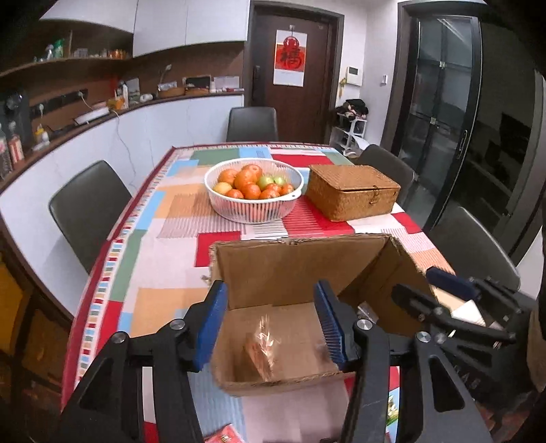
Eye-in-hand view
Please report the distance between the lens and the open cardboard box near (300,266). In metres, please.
0.259 m
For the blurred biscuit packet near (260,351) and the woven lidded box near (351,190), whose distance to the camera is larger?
The woven lidded box
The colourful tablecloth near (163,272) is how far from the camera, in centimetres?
36.1 cm
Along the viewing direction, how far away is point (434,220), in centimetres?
122.8 cm
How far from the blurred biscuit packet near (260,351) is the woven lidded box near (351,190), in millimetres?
401 mm
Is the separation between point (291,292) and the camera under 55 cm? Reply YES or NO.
YES
